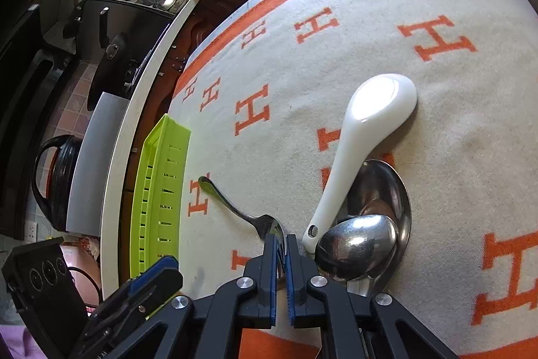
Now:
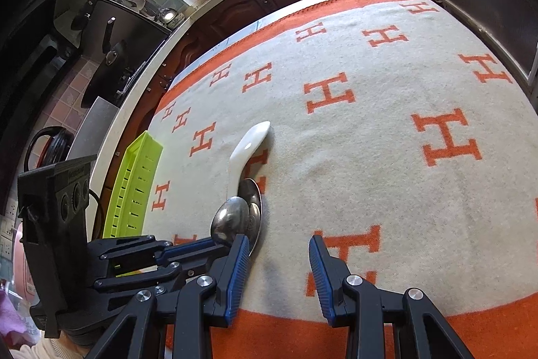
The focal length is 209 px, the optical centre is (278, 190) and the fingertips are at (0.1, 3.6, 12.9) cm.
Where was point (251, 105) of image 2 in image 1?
[324, 54]
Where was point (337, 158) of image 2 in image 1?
[491, 125]
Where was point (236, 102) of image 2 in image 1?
[295, 54]
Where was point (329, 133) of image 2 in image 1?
[468, 89]
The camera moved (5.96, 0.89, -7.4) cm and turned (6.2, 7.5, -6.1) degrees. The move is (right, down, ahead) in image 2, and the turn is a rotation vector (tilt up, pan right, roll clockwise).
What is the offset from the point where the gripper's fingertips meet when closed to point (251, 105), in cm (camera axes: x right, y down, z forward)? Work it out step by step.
Match in image 1: (324, 54)
Lens distortion: too large to triangulate
Depth ≈ 23.1 cm
Right of the camera ≈ -3.1 cm
Down from the camera ≈ -9.9 cm
From the fingertips = (right, down, depth) − fingertips = (-3.1, -9.9, 23.1) − (0.1, 3.6, 12.9) = (-3.2, -13.5, 10.2) cm
Is that point where the fingertips would close? no
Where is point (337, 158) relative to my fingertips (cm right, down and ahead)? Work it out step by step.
Match in image 1: (491, 125)
Lens distortion: too large to triangulate
Depth ≈ 15.0 cm
Right of the camera ≈ 4.4 cm
Down from the camera ≈ -2.4 cm
From the fingertips = (right, down, depth) − fingertips = (4.4, -2.4, 15.0) − (0.1, 3.6, 12.9) = (4.3, -6.0, 2.1) cm
Is that point where the fingertips would close? no
